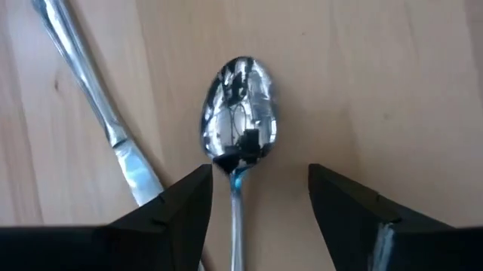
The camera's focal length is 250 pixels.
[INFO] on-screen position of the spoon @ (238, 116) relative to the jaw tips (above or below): above
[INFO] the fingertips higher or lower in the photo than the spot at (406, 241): higher
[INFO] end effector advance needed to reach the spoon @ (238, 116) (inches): 0.3
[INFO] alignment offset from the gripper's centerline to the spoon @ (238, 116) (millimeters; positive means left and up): 12, 26
